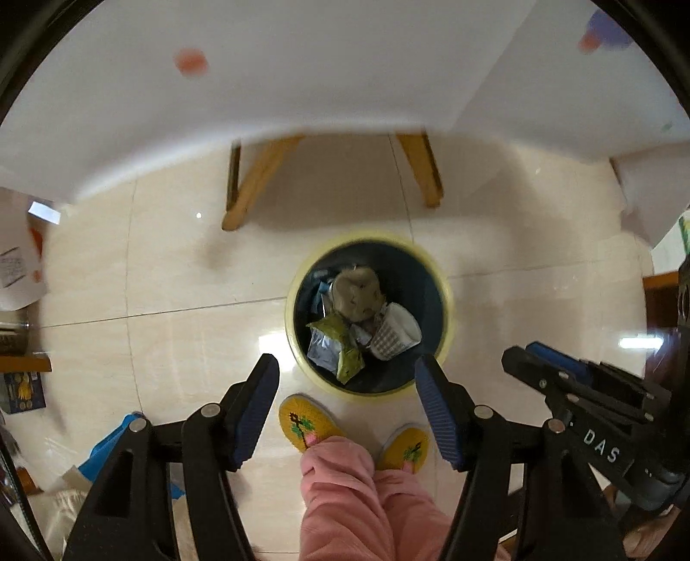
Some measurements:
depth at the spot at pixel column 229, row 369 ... 55.6 centimeters
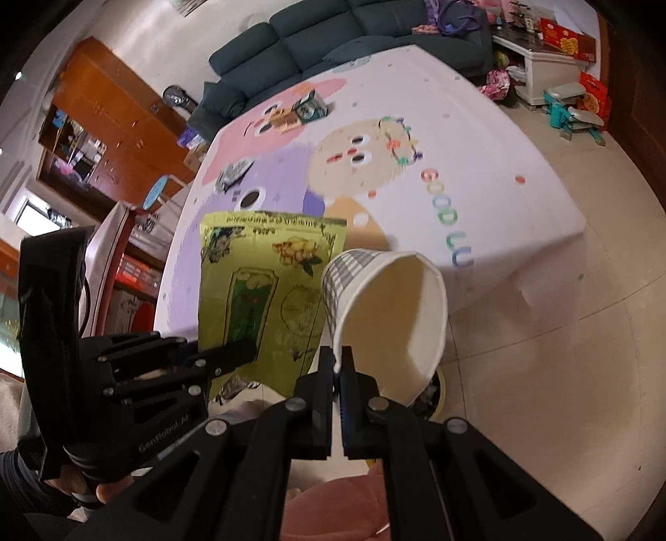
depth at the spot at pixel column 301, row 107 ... 38.7 centimeters
